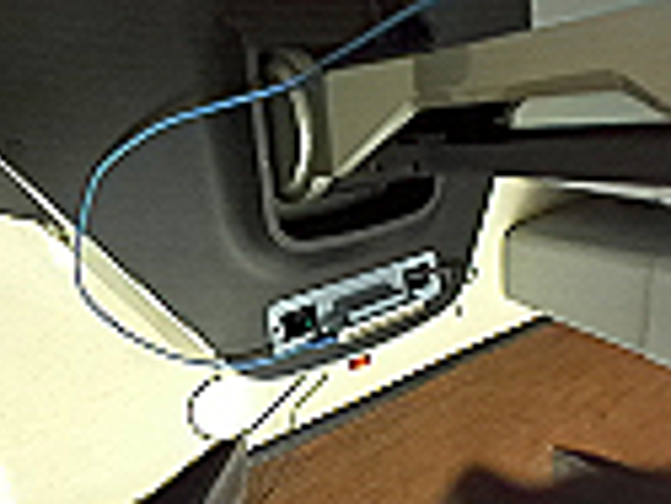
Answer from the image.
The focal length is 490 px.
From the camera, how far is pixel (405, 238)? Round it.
The depth is 55cm.
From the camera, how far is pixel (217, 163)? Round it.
The depth is 41cm.
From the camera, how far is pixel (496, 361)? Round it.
The depth is 128cm.
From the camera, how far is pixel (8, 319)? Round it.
The depth is 65cm.
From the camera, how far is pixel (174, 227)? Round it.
The depth is 40cm.
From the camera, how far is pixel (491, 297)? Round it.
The depth is 121cm.
